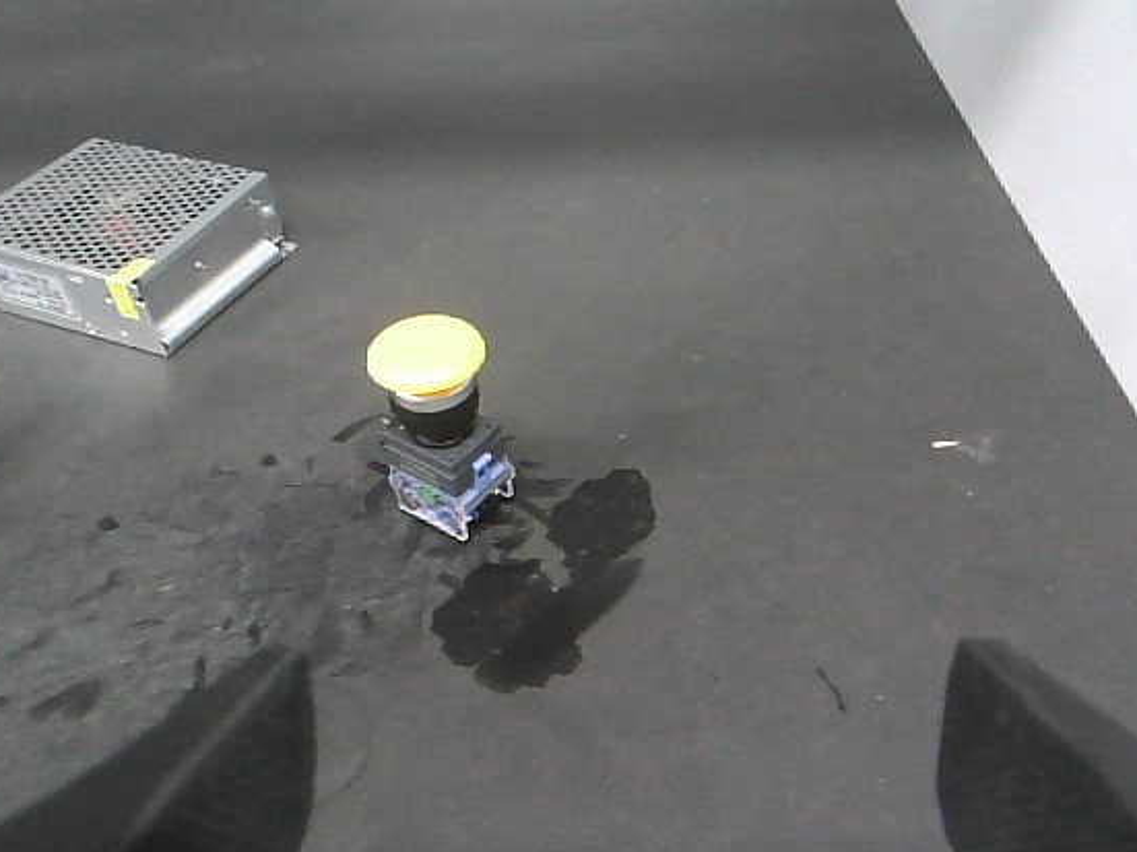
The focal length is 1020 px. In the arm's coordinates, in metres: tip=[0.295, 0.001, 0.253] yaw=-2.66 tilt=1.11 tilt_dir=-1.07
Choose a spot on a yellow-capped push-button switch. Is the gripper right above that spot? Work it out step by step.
Yellow-capped push-button switch: at (428, 355)
Where the gripper would land: below the picture
Error right in the picture ~ -0.069 m
Error up in the picture ~ 0.193 m
Picture right, in the arm's axes = (cos(yaw), sin(yaw)) = (cos(-2.66), sin(-2.66)) = (-0.886, -0.463)
Picture up, in the arm's axes = (-sin(yaw), cos(yaw)) = (0.463, -0.886)
Move = error right * picture right + error up * picture up = -0.069 * (-0.886, -0.463) + 0.193 * (0.463, -0.886) = (0.150, -0.139) m
Goal = tip + move = (0.295, 0.001) + (0.150, -0.139) = (0.445, -0.138) m
Length of the move = sqrt(0.150**2 + (-0.139)**2) = 0.205 m
Lined up (within 0.02 m)? 0.205 >= 0.02, so no
